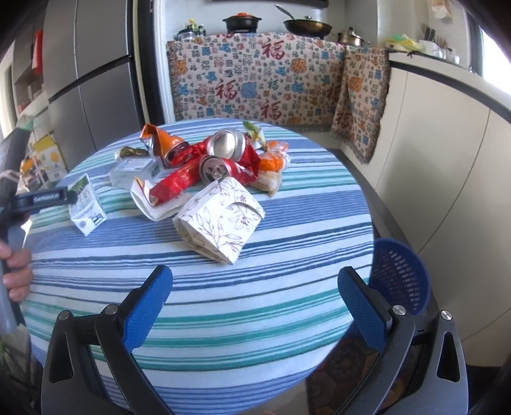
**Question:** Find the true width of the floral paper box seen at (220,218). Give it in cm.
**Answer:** Approximately 8.2 cm.

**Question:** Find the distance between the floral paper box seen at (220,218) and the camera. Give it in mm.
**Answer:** Around 182 mm.

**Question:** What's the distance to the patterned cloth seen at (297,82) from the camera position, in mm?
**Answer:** Roughly 853 mm.

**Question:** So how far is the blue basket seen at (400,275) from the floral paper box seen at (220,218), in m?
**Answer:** They're about 0.570 m apart.

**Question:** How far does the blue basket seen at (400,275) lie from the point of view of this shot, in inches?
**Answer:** That's 17.5 in.

